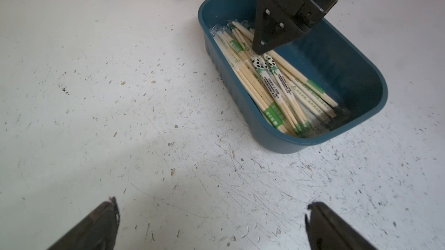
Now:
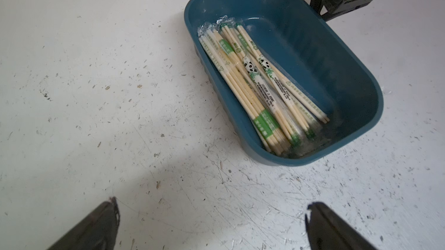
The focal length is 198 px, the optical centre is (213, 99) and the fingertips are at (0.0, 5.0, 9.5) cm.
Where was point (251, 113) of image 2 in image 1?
[261, 105]
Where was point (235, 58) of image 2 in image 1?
[244, 56]
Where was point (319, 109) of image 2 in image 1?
[325, 104]
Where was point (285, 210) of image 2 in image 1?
[297, 196]
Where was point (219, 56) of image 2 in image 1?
[230, 55]
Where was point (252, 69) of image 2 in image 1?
[259, 65]
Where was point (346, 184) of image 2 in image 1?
[356, 172]
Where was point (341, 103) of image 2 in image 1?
[346, 97]
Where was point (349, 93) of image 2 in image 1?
[354, 85]
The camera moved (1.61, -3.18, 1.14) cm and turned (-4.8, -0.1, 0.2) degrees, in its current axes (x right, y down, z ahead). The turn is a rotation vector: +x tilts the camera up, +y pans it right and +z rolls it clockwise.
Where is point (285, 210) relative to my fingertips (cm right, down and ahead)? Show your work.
Same point in image 1: (297, 196)
Lens distortion: small
With the camera's turn undone = (297, 196) rotated by (4.8, 0.1, -0.2) degrees = (295, 176)
Parallax in y = 176 - 210 = -34 px
Pixels from centre = 176 - 99 = 77 px
Depth = (focal length * move down - pixels from centre * move ahead) / parallax = (198 * (-3.18) - 77 * 1.14) / (-34) = (-629.64 - 87.78) / (-34) = -717.42 / (-34) = 21.1 cm
Right of the camera ≈ 7.6 cm
Down from the camera ≈ 11.1 cm
Offset = (right, down, depth) - fingertips = (7.6, 11.1, 21.1) - (0.0, 5.0, 9.5) = (7.6, 6.1, 11.6) cm
Between the fingers? no
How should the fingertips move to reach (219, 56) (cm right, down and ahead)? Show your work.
Same point in image 1: (230, 55)
Lens distortion: small
With the camera's turn undone = (230, 55) rotated by (4.8, 0.1, -0.2) degrees = (231, 37)
Parallax in y = 37 - 56 = -19 px
Pixels from centre = 37 - 99 = -62 px
Depth = (focal length * move down - pixels from centre * move ahead) / parallax = (198 * (-3.18) - (-62) * 1.14) / (-19) = (-629.64 - (-70.68)) / (-19) = -558.96 / (-19) = 29.4 cm
Right of the camera ≈ 0.9 cm
Down from the camera ≈ -5.9 cm
Offset = (right, down, depth) - fingertips = (0.9, -5.9, 29.4) - (0.0, 5.0, 9.5) = (0.9, -10.9, 19.9) cm
Between the fingers? no
